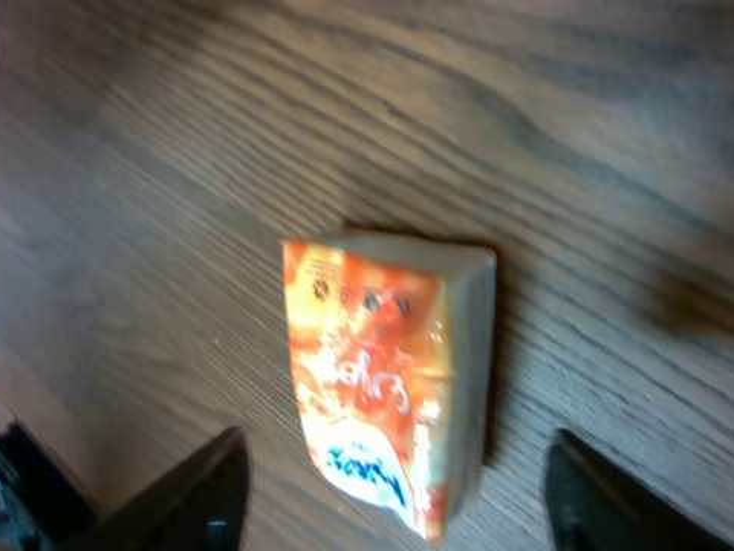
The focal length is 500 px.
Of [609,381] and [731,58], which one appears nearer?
[731,58]

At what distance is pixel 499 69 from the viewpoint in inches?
4.40

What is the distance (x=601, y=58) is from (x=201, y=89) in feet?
0.423

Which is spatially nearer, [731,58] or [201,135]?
[731,58]

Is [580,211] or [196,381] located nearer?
[580,211]

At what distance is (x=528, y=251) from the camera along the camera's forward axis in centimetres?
12.0

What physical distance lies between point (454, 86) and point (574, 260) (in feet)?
0.167

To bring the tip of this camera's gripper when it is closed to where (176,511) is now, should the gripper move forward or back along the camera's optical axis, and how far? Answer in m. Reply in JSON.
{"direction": "back", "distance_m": 0.028}

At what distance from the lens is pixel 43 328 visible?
322 millimetres

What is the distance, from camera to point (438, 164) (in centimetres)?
12.8

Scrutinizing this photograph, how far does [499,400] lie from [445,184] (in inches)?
2.45

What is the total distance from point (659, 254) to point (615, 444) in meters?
0.051

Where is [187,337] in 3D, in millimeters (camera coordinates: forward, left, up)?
(225, 79, -28)

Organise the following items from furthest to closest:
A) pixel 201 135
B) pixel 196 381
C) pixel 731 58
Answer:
pixel 196 381 → pixel 201 135 → pixel 731 58

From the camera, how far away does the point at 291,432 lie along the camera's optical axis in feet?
0.658

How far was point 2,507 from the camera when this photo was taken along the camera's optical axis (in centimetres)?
39.2

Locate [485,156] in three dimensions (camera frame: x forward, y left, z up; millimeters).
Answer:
(120, -29, 29)

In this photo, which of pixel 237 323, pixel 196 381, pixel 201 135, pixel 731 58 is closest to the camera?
pixel 731 58

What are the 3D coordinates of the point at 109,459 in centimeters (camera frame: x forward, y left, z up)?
(32.5, 16.4, -11.8)

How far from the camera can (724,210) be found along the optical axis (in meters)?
0.094

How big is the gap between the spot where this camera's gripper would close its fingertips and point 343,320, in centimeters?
3.9

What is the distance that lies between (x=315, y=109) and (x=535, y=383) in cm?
9.9

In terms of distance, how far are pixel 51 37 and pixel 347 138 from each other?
161 mm

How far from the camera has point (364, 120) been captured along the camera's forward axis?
137 mm

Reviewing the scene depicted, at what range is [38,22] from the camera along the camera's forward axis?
21.9 cm

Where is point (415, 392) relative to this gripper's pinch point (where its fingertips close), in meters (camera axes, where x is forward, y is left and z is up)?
(0.022, -0.006, 0.007)

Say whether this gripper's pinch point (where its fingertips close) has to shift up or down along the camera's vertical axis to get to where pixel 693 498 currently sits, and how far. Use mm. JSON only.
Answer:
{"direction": "down", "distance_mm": 19}
